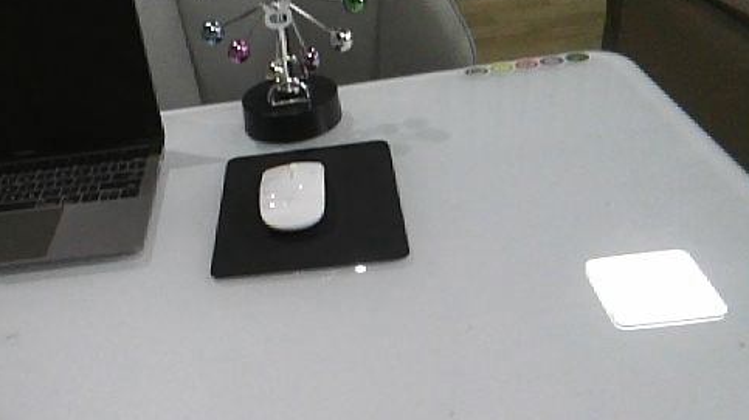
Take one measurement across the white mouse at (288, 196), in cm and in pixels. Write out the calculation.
True size ≈ 5.8 cm
Edges: (259, 196), (324, 196)
Apparent size = 324 - 259 = 65 px
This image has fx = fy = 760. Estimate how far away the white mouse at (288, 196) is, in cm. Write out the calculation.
Depth = focal length * true size / apparent size = 760 * 5.8 / 65 = 67.8 cm
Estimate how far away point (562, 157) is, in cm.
69.4
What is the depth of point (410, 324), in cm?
54.8
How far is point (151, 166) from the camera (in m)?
0.769
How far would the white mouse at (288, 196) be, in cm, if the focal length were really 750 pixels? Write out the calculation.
Depth = focal length * true size / apparent size = 750 * 5.8 / 65 = 66.9 cm
